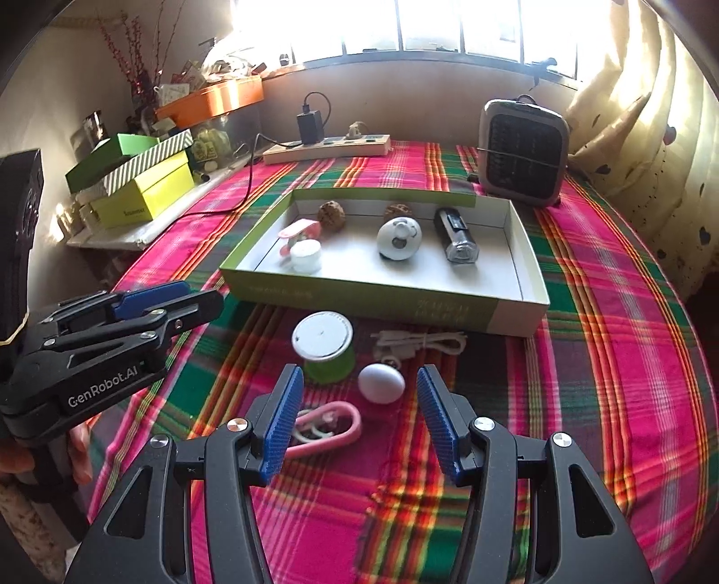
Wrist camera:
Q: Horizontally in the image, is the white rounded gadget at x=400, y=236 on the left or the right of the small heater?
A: left
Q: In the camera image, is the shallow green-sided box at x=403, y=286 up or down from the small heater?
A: down
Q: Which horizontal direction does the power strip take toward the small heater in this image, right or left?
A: right
